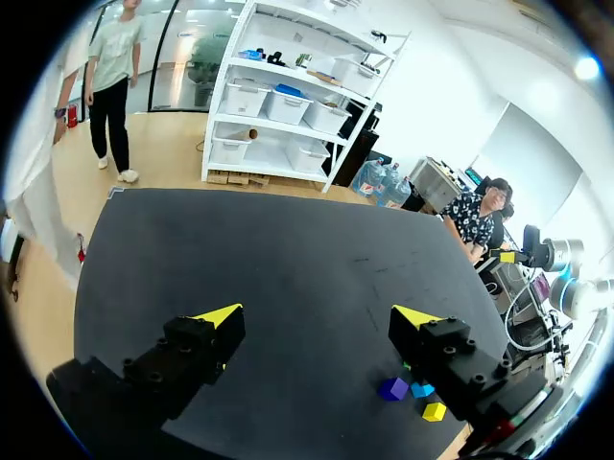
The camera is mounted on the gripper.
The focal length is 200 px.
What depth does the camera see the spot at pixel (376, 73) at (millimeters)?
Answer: 1067 millimeters.
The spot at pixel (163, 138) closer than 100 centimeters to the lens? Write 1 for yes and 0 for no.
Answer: 0
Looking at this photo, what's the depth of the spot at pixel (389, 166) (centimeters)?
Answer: 214.8 centimeters.
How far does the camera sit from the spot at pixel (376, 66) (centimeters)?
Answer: 108.6 centimeters.
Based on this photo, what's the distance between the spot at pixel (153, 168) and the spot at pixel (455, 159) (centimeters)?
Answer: 387.4 centimeters.
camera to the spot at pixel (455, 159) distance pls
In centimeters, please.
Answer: 253.3 centimeters.
